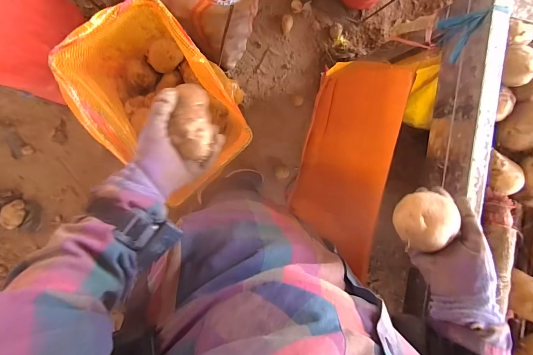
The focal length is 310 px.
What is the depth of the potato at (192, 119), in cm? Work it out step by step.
Opposite edges: (198, 85), (185, 160)
True size ≈ 10.0 cm
Size in pixels = √((198 − 185)² + (160 − 85)²) = 76 px
Distance = focal length × true size ÷ size in pixels = 310 × 10.0 ÷ 76 = 40.8 cm
